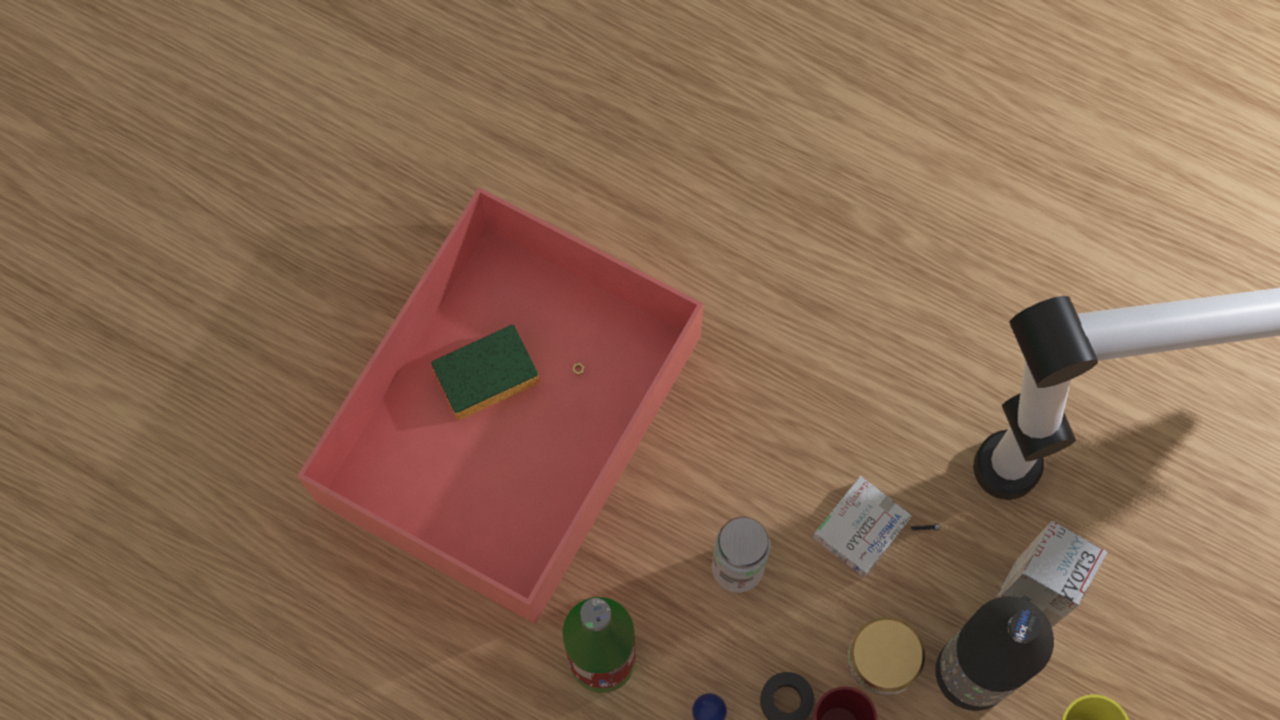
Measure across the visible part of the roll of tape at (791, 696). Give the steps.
Physical size ≈ 6.0 cm
Endpoints: (760, 696), (813, 696)
Size in pixels = 813 - 760 = 53 px
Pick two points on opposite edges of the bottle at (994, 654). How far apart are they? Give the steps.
Physical size ≈ 8.3 cm
Endpoints: (964, 624), (1023, 684)
Size in pixels = sqrt((1023 - 964)^2 + (684 - 624)^2) = 84 px
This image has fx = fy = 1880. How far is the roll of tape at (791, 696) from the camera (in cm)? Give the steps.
Distance from the camera = focal length * physical size / size in pixels = 1880 * 6.0 / 53 = 212.8 cm
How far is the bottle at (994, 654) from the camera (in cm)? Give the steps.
Distance from the camera = focal length * physical size / size in pixels = 1880 * 8.3 / 84 = 185.8 cm
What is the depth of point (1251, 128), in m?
2.361
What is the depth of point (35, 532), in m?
2.208
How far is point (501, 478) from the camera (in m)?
2.223
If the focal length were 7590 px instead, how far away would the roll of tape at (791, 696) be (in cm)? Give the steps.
Distance from the camera = focal length * physical size / size in pixels = 7590 * 6.0 / 53 = 859.2 cm
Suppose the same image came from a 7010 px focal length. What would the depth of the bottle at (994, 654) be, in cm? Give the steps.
Distance from the camera = focal length * physical size / size in pixels = 7010 * 8.3 / 84 = 692.7 cm
